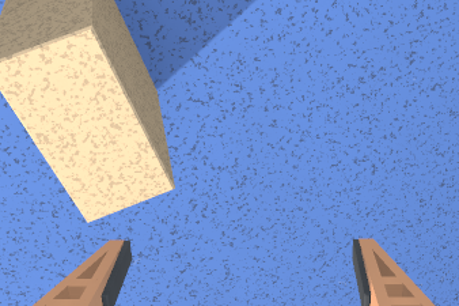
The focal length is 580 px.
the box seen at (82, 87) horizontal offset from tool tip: Left by 5.4 centimetres.
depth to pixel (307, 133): 32.8 centimetres.
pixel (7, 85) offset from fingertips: Left by 7.5 centimetres, then up by 3.6 centimetres, then forward by 3.8 centimetres.
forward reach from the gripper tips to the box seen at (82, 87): 4.4 centimetres.
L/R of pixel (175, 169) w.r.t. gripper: Left.
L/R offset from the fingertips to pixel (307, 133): Right by 2.7 centimetres.
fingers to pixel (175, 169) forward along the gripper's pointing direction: 14.5 centimetres.
